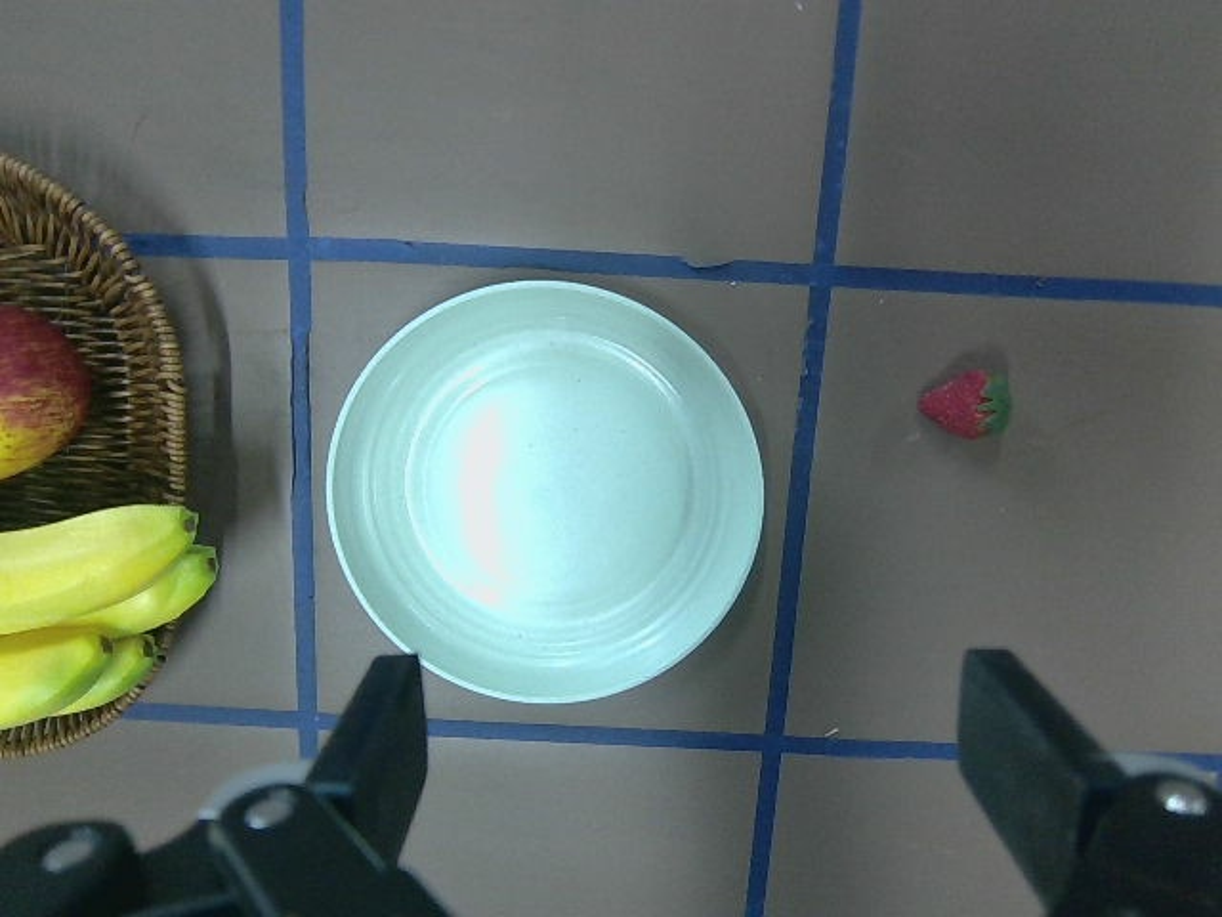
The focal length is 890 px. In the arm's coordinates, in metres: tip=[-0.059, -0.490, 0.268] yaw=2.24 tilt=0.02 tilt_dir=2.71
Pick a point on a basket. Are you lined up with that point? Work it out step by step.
Basket: at (69, 268)
Spot straight below the gripper: (653, 429)
Error right in the picture: about -0.260 m
Error up in the picture: about 0.078 m
Picture right, in the arm's axes = (cos(yaw), sin(yaw)) = (cos(2.24), sin(2.24)) = (-0.620, 0.784)
Picture up, in the arm's axes = (-sin(yaw), cos(yaw)) = (-0.784, -0.620)
Move = error right * picture right + error up * picture up = -0.260 * (-0.620, 0.784) + 0.078 * (-0.784, -0.620) = (0.100, -0.252) m
Target = tip + move = (-0.059, -0.490) + (0.100, -0.252) = (0.041, -0.742) m
Distance to move = sqrt(0.100^2 + (-0.252)^2) = 0.271 m
Lined up (within 0.02 m)? 0.271 >= 0.02, so no
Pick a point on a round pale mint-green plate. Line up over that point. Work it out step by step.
Round pale mint-green plate: at (545, 478)
Spot straight below the gripper: (653, 429)
Error right in the picture: about -0.051 m
Error up in the picture: about -0.023 m
Picture right, in the arm's axes = (cos(yaw), sin(yaw)) = (cos(2.24), sin(2.24)) = (-0.620, 0.784)
Picture up, in the arm's axes = (-sin(yaw), cos(yaw)) = (-0.784, -0.620)
Move = error right * picture right + error up * picture up = -0.051 * (-0.620, 0.784) + (-0.023) * (-0.784, -0.620) = (0.050, -0.026) m
Target = tip + move = (-0.059, -0.490) + (0.050, -0.026) = (-0.009, -0.516) m
Distance to move = sqrt(0.050^2 + (-0.026)^2) = 0.056 m
Already lined up (within 0.02 m)? 0.056 >= 0.02, so no
